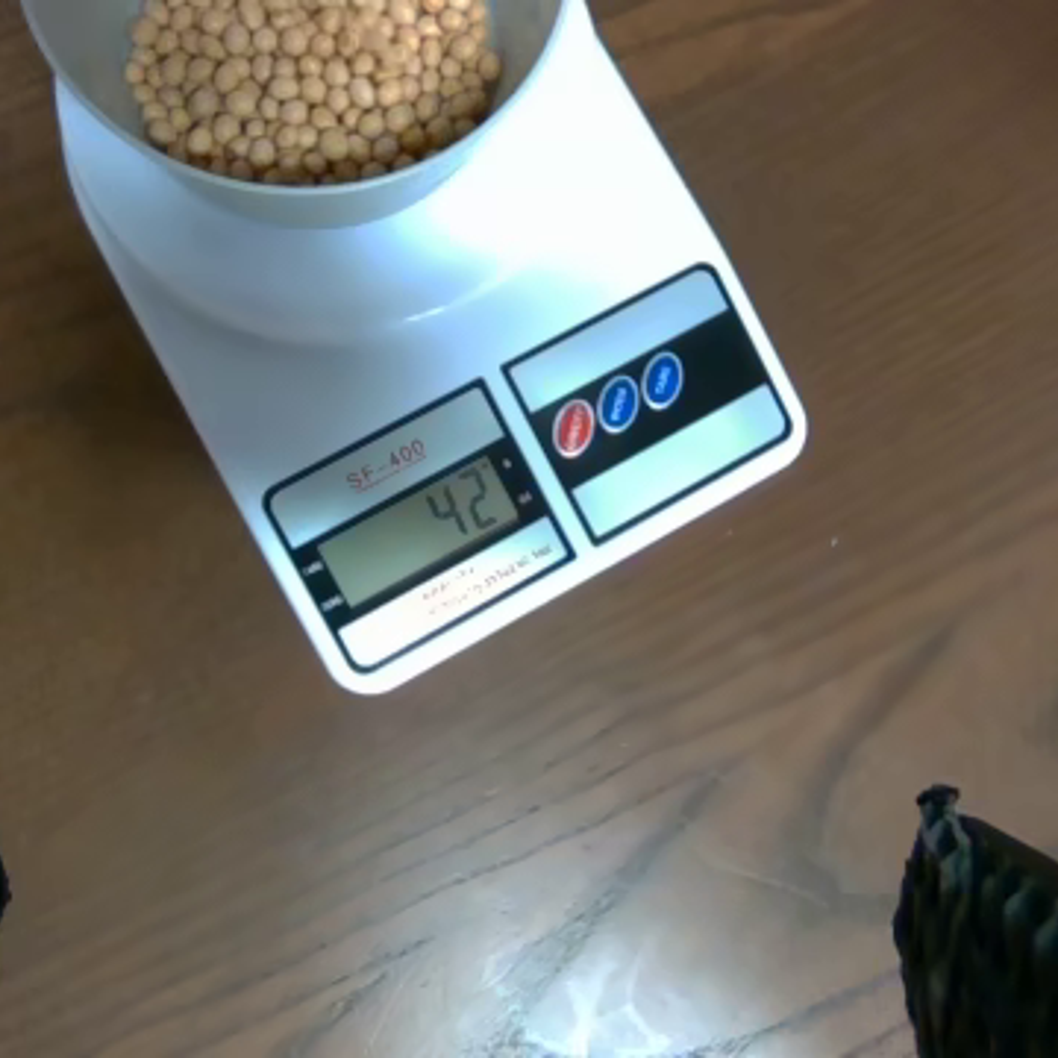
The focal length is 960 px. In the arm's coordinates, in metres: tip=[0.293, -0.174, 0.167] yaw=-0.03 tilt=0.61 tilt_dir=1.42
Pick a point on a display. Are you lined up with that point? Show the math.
Display: pixel (459, 509)
Going straight down, the gripper lands at: (400, 744)
Error right in the picture ≈ 0.014 m
Error up in the picture ≈ 0.063 m
Picture right, in the arm's axes = (cos(yaw), sin(yaw)) = (cos(-0.03), sin(-0.03)) = (1.000, -0.030)
Picture up, in the arm's axes = (-sin(yaw), cos(yaw)) = (0.030, 1.000)
Move = error right × picture right + error up × picture up = 0.014 × (1.000, -0.030) + 0.063 × (0.030, 1.000) = (0.016, 0.063) m
Target = tip + move = (0.293, -0.174) + (0.016, 0.063) = (0.309, -0.111) m
Length of the move = √(0.016² + 0.063²) = 0.065 m
Lined up (within 0.02 m)? 0.065 ≥ 0.02, so no
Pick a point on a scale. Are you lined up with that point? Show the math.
Scale: pixel (480, 380)
Going straight down, the gripper lands at: (400, 744)
Error right in the picture ≈ 0.018 m
Error up in the picture ≈ 0.098 m
Picture right, in the arm's axes = (cos(yaw), sin(yaw)) = (cos(-0.03), sin(-0.03)) = (1.000, -0.030)
Picture up, in the arm's axes = (-sin(yaw), cos(yaw)) = (0.030, 1.000)
Move = error right × picture right + error up × picture up = 0.018 × (1.000, -0.030) + 0.098 × (0.030, 1.000) = (0.021, 0.097) m
Target = tip + move = (0.293, -0.174) + (0.021, 0.097) = (0.314, -0.077) m
Length of the move = √(0.021² + 0.097²) = 0.099 m
Lined up (within 0.02 m)? 0.099 ≥ 0.02, so no
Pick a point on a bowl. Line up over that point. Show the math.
Bowl: pixel (101, 54)
Going straight down, the gripper lands at: (400, 744)
Error right in the picture ≈ -0.075 m
Error up in the picture ≈ 0.161 m
Picture right, in the arm's axes = (cos(yaw), sin(yaw)) = (cos(-0.03), sin(-0.03)) = (1.000, -0.030)
Picture up, in the arm's axes = (-sin(yaw), cos(yaw)) = (0.030, 1.000)
Move = error right × picture right + error up × picture up = -0.075 × (1.000, -0.030) + 0.161 × (0.030, 1.000) = (-0.070, 0.163) m
Target = tip + move = (0.293, -0.174) + (-0.070, 0.163) = (0.223, -0.011) m
Length of the move = √((-0.070)² + 0.163²) = 0.177 m
Lined up before moving (within 0.02 m)? 0.177 ≥ 0.02, so no
